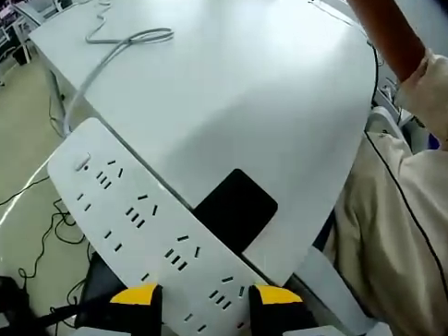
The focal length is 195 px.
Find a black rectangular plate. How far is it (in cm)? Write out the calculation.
Pixel: (237, 208)
Endpoints: (213, 189), (260, 232)
Size in the image = sqrt((260 - 213)^2 + (232 - 189)^2) = 64 px
True size ≈ 5.1 cm
Distance from the camera = focal length * true size / size in the image = 195 * 5.1 / 64 = 15.5 cm
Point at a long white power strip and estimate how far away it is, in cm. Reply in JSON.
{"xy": [143, 229], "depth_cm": 13.4}
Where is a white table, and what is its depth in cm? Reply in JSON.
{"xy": [263, 86], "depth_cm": 20.4}
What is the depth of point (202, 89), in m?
0.193
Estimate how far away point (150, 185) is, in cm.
14.3
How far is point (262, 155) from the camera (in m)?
0.172
